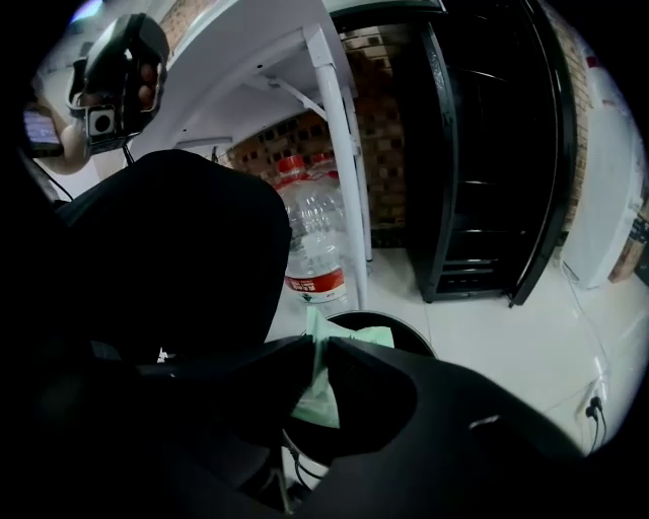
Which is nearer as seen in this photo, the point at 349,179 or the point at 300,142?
the point at 349,179

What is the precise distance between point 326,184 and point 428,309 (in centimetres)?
54.6

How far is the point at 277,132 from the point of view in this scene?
24.91 inches

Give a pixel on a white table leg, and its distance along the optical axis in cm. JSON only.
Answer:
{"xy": [340, 133], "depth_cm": 21.1}

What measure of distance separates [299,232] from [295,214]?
0.043 m

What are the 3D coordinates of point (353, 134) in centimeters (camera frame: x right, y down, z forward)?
(12.0, -47.8, 48.7)

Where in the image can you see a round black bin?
[416, 340]

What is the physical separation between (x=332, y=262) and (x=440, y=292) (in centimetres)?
42.2

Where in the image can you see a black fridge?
[487, 153]

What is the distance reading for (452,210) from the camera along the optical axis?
288 millimetres

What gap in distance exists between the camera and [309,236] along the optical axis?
0.349 meters

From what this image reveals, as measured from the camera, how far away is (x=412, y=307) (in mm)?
509

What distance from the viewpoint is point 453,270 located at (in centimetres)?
43.2

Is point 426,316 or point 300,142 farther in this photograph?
point 300,142

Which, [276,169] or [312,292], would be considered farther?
[276,169]

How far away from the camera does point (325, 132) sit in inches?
23.13

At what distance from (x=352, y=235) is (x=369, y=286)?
1.290 ft

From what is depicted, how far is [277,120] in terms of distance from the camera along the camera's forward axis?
0.516 meters

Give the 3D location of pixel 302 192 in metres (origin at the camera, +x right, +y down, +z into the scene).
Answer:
(-0.045, -0.155, 0.338)

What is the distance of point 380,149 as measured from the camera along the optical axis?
58.4 centimetres
